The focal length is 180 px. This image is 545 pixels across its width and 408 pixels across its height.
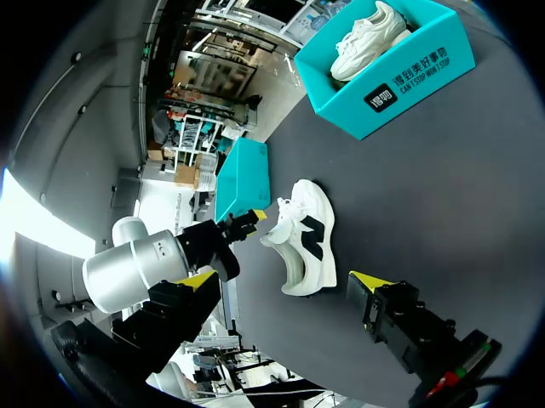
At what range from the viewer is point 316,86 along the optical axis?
1.136 ft

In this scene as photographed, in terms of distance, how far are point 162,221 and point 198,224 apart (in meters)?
4.674

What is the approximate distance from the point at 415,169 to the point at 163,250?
17.40 inches

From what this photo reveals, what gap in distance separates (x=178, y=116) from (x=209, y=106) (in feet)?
2.086

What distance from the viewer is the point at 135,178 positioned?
12.343 ft

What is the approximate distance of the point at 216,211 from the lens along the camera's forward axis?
923 mm

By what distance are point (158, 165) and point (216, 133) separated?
2329mm

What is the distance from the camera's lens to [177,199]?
12.882ft

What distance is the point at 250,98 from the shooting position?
325.6 cm

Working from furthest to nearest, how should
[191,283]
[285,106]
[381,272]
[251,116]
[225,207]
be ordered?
[251,116]
[285,106]
[225,207]
[381,272]
[191,283]

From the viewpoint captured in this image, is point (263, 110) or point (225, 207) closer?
point (225, 207)

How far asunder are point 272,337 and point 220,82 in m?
5.773

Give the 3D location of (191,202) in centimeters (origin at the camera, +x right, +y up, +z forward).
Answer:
(-245.1, 17.5, 426.5)

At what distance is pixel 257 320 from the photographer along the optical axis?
0.696m

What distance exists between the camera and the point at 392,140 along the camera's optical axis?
293mm

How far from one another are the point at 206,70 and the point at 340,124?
18.083ft

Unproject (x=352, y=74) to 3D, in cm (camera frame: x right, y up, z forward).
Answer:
(17.3, 34.1, 33.1)

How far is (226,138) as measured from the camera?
366.0cm

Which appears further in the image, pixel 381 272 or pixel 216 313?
pixel 216 313

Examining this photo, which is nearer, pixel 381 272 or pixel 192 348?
pixel 381 272

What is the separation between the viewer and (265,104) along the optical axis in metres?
2.969

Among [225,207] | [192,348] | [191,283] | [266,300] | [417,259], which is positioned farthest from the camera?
[192,348]

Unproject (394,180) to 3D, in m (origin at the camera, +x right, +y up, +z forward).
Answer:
(0.209, 0.055, 0.291)
